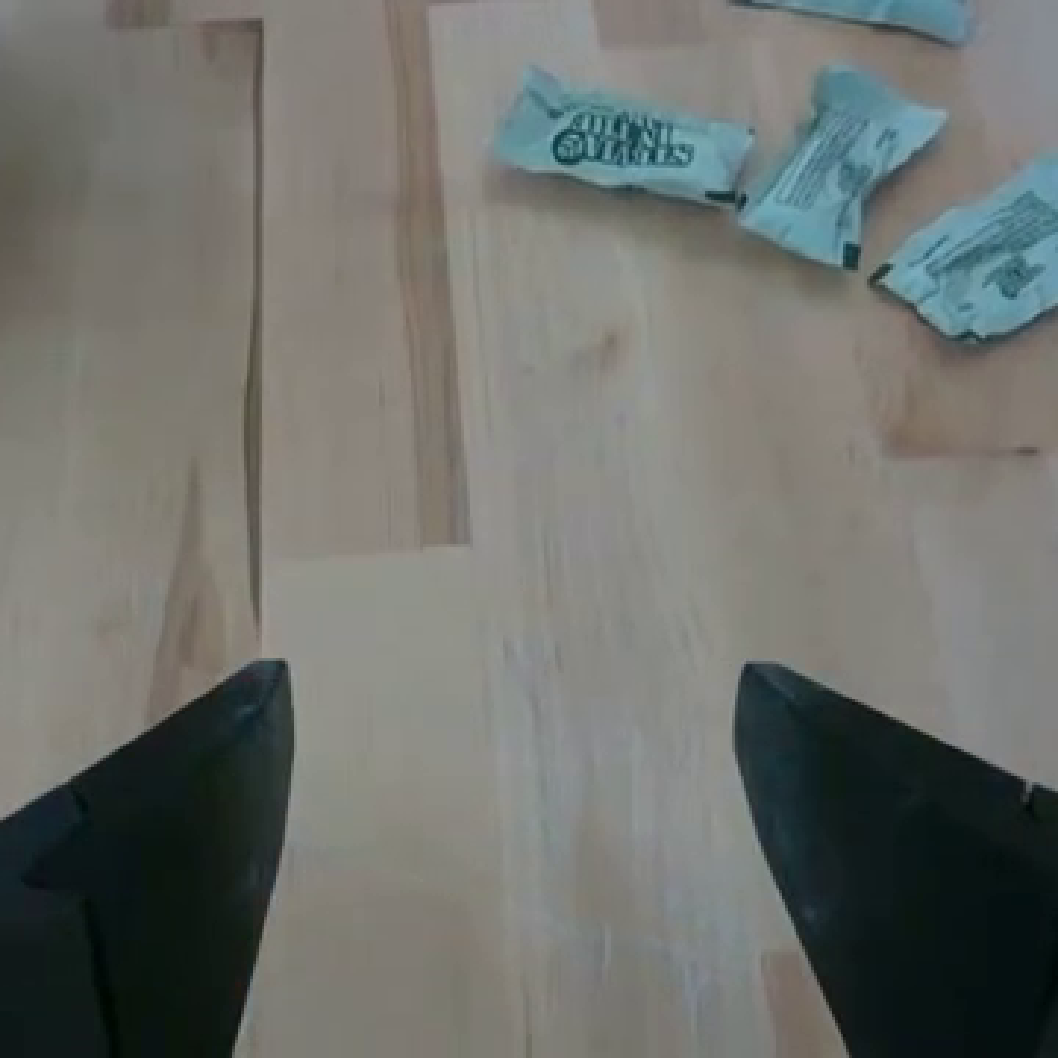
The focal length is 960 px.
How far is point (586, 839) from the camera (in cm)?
17.2
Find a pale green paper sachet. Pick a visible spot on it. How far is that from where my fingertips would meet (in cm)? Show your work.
Where the fingertips would meet: pixel (519, 704), depth ≈ 11.0 cm
Pale green paper sachet: pixel (595, 136), depth ≈ 22.5 cm
Ahead = object depth - fingertip depth = 22.5 - 11.0 = 11.5 cm
Right of the fingertips ≈ 2.9 cm
Down from the fingertips ≈ -11.4 cm
Total distance = sqrt(ahead^2 + right^2 + down^2) = sqrt(11.5^2 + 2.9^2 + (-11.4)^2) = 16.5 cm
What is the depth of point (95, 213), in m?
0.23
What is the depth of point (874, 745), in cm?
8.3
